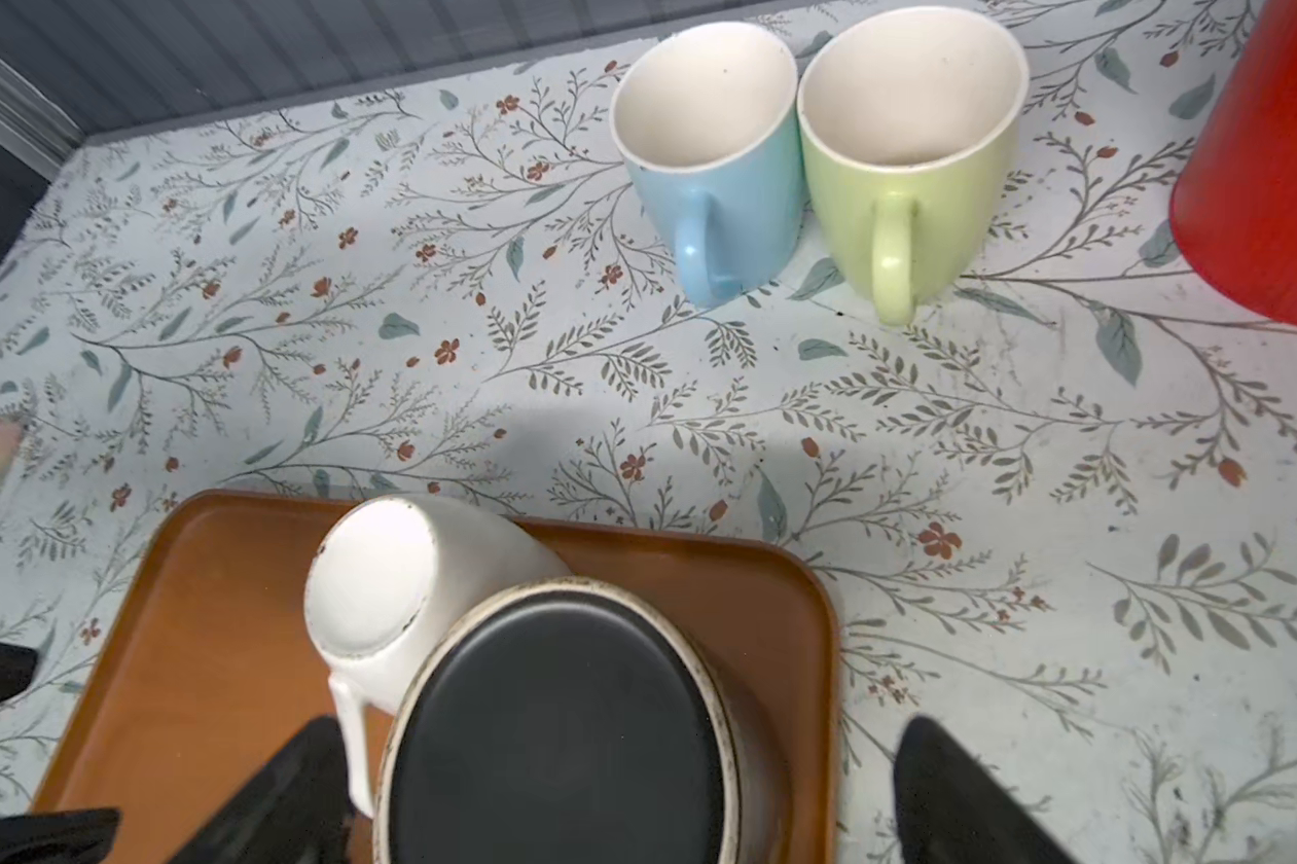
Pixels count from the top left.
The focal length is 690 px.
If you cropped rows off the bottom of the photo one at a time, which of the white mug at pixel (413, 556) or the handle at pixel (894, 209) would disappear first?
Answer: the white mug
Which side, left or right, should the arm veer to avoid clipping the handle?
Answer: left
Drawing a vertical line through the handle, how many of the white mug at pixel (413, 556) and the handle lie strictly to its right in the picture: none or one?
Answer: none
Someone behind the camera is looking at the blue mug at pixel (701, 114). Which way should they turn their head to see the white mug at pixel (413, 556), right or left?
Answer: left
Ranking the objects by how close they appear to the image's bottom edge, closest first, does the blue mug at pixel (701, 114) rank above the white mug at pixel (413, 556)?
Answer: no
